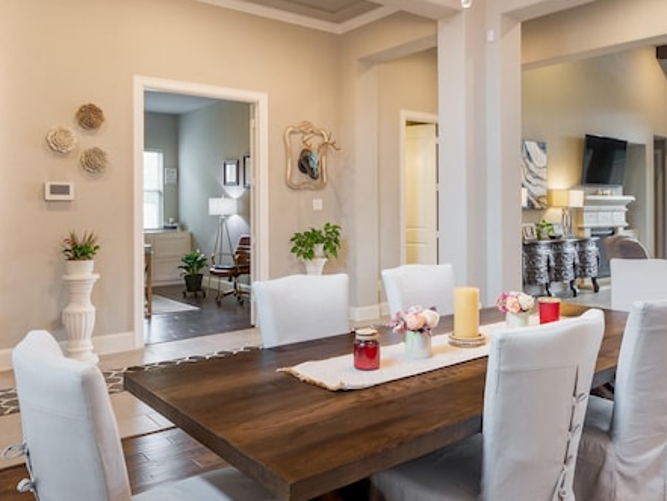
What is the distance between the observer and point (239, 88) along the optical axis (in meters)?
5.68

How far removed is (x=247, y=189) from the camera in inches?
334

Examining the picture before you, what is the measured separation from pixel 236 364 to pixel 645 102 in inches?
416

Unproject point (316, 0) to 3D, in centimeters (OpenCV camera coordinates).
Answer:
(-15, -242, 568)

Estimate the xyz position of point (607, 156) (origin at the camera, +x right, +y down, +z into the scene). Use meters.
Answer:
(4.49, -1.54, 9.22)

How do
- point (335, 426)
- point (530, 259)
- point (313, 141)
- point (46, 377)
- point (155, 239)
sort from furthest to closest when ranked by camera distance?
point (155, 239) → point (530, 259) → point (313, 141) → point (335, 426) → point (46, 377)

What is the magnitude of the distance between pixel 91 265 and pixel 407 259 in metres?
3.80

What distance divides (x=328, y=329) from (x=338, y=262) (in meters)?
3.80

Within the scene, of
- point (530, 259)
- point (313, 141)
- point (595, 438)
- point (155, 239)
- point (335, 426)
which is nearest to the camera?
point (335, 426)

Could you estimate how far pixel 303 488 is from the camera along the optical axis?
1172 millimetres

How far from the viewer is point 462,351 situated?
6.85 ft

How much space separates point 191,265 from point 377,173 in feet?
10.6

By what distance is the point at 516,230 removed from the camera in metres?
4.92

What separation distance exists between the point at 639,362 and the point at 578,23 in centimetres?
500

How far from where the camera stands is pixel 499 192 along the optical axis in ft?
15.7

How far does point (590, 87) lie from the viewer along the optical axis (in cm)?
918

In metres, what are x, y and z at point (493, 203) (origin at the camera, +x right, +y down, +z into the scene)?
(1.35, -0.39, 4.82)

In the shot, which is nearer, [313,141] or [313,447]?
[313,447]

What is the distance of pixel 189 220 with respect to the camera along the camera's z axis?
10.0 meters

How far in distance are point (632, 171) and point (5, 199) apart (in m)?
9.77

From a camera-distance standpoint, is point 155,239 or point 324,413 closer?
point 324,413

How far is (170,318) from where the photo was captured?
261 inches

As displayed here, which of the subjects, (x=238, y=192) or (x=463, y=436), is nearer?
(x=463, y=436)
